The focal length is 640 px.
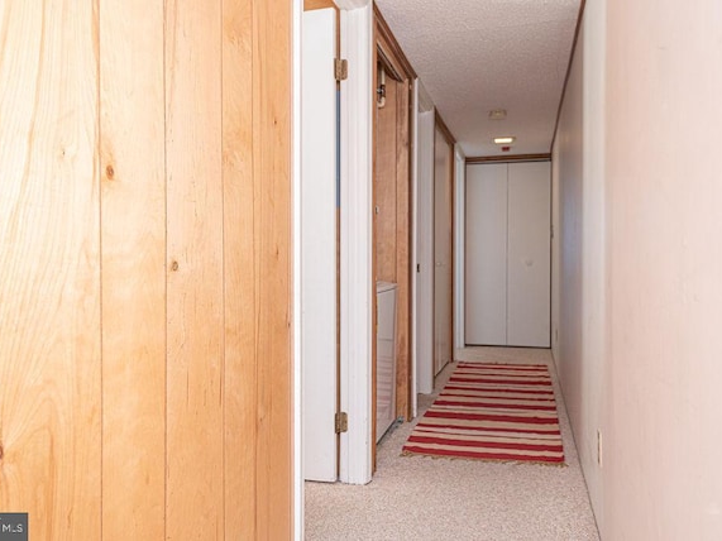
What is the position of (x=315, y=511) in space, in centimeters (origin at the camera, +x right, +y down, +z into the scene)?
(-18, 93, 247)

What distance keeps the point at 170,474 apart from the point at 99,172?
0.56 meters

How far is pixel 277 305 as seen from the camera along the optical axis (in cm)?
167

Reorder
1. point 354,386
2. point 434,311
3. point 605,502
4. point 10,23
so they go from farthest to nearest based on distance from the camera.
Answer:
1. point 434,311
2. point 354,386
3. point 605,502
4. point 10,23

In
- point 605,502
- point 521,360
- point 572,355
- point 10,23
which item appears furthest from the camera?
point 521,360

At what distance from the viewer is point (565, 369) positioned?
410 cm

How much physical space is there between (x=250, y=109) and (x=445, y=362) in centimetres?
447

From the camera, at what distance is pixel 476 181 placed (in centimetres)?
716

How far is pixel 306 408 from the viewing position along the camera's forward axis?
9.06ft

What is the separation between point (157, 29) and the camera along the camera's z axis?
111 centimetres

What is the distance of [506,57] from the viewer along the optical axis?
3.53 meters

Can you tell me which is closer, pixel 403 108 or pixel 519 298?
pixel 403 108

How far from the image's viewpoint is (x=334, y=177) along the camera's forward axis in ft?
8.80

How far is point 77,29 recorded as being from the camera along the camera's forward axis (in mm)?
915

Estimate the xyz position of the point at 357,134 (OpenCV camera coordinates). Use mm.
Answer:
(-17, -577, 2727)

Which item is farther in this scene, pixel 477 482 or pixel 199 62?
pixel 477 482

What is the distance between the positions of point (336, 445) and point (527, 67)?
2.40 m

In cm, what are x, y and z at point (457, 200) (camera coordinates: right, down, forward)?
(102, -75, 684)

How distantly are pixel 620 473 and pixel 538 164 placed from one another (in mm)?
5625

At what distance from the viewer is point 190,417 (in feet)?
3.99

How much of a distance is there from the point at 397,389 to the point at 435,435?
1.25 feet

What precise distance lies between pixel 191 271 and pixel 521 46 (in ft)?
8.78

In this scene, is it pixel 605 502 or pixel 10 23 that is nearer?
pixel 10 23
